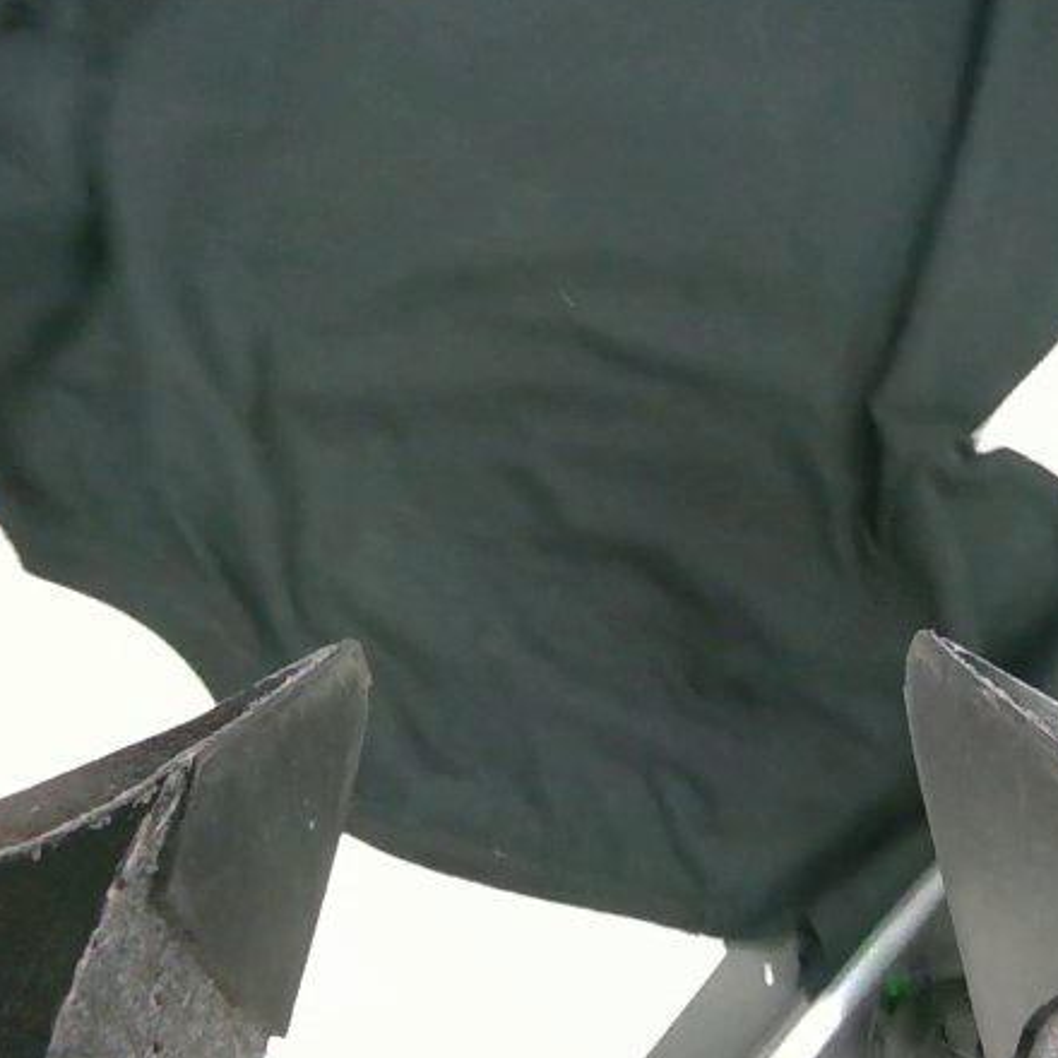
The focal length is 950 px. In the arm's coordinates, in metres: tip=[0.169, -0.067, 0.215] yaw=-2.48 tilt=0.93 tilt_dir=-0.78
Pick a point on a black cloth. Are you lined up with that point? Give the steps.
Black cloth: at (539, 333)
Going straight down, the gripper lands at: (739, 618)
Offset right in the image ~ -0.074 m
Offset up in the image ~ 0.111 m
Image right, in the arm's axes = (cos(yaw), sin(yaw)) = (cos(-2.48), sin(-2.48)) = (-0.789, -0.614)
Image up, in the arm's axes = (-sin(yaw), cos(yaw)) = (0.614, -0.789)
Move = offset right * image right + offset up * image up = -0.074 * (-0.789, -0.614) + 0.111 * (0.614, -0.789) = (0.127, -0.042) m
New position = tip + move = (0.169, -0.067) + (0.127, -0.042) = (0.296, -0.109) m
Length of the move = sqrt(0.127**2 + (-0.042)**2) = 0.134 m
Lined up (within 0.02 m)? 0.134 >= 0.02, so no
